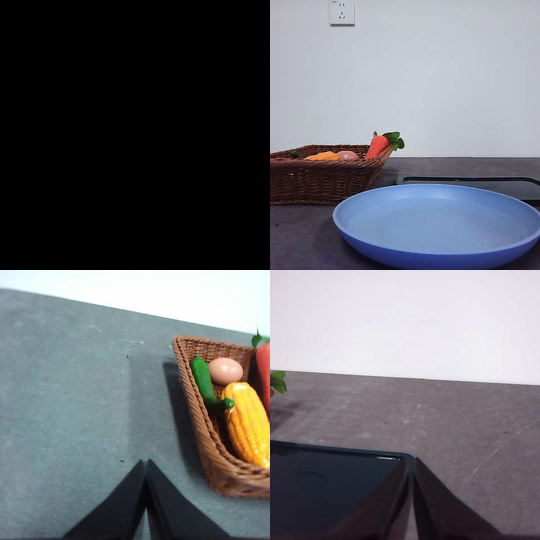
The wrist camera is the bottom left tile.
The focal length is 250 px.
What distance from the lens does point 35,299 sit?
0.65m

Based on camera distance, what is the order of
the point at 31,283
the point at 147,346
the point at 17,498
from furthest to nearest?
the point at 31,283, the point at 147,346, the point at 17,498

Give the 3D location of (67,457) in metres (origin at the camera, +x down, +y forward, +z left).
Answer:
(0.055, 0.271, 0.071)

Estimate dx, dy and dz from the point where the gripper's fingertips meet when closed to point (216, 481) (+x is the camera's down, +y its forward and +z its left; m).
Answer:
(0.043, 0.118, -0.072)

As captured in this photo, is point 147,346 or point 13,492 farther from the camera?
point 147,346

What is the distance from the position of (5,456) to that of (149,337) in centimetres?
41.4

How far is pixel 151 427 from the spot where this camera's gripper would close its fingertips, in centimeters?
20.8

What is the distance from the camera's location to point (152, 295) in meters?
0.69

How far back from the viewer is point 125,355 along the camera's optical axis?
0.49 meters

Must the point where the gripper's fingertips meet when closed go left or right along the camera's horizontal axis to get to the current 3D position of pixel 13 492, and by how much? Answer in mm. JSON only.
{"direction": "left", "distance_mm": 113}

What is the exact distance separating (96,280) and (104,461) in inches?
21.93

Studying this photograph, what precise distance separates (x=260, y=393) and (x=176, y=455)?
21.8cm

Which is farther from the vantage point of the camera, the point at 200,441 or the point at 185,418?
the point at 185,418

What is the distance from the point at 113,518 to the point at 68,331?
0.51 m

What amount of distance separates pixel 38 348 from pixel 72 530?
0.42 m

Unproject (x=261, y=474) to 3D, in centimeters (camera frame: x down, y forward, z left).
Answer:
(5.8, 20.8, -10.5)

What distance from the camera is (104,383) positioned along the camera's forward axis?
397 millimetres

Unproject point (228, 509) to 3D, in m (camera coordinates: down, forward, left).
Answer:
(0.103, 0.250, -0.092)

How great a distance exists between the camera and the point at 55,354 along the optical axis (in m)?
0.44

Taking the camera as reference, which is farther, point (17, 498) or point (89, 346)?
point (89, 346)

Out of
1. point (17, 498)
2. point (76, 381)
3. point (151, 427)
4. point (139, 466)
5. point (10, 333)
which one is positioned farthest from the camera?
point (10, 333)

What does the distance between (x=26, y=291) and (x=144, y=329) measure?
1.105 ft

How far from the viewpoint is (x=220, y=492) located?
0.26 metres

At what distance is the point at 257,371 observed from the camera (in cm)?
44.0

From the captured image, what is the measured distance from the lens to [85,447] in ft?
0.94

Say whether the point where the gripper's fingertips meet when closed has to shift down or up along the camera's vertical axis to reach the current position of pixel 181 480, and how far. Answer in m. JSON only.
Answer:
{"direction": "down", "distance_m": 0.050}

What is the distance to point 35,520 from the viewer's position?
0.21 metres
